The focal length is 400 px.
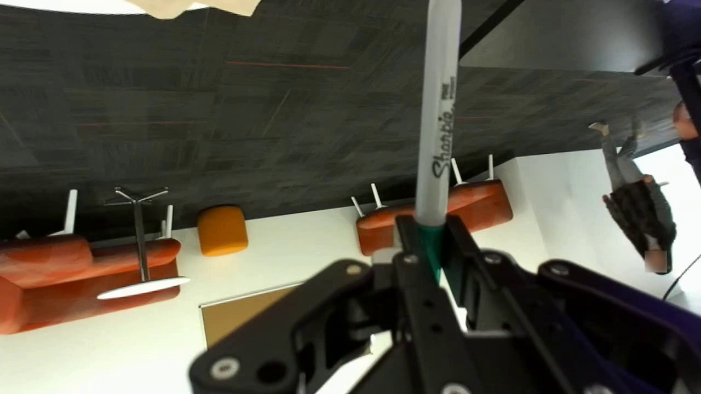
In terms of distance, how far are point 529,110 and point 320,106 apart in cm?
204.6

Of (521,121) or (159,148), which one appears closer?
(159,148)

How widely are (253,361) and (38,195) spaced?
379.0 cm

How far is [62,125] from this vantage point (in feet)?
6.93

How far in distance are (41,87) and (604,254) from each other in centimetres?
547.2

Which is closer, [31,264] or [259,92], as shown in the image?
[259,92]

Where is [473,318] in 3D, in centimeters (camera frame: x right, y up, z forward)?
(3.9, -3.9, 12.9)

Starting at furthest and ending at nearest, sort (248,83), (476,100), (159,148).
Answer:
(476,100)
(159,148)
(248,83)

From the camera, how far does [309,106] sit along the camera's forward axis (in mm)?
2564

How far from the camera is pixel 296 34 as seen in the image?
5.968 feet

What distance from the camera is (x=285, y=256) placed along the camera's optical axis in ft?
17.30

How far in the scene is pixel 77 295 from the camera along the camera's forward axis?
399.4cm

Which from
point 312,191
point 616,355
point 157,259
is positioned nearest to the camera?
point 616,355

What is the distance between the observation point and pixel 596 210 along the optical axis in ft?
16.37

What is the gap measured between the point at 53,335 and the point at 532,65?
5.09m

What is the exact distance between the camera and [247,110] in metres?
2.43

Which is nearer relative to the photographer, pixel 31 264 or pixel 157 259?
pixel 31 264

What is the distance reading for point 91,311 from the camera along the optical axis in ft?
13.39

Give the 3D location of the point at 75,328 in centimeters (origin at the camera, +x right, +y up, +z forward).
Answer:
(-289.0, -135.6, 419.0)

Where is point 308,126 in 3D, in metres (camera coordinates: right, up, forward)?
(-0.324, 0.513, 2.861)

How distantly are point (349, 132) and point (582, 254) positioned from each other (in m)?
3.33

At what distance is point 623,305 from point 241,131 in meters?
2.78

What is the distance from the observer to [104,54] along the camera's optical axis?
1.65m
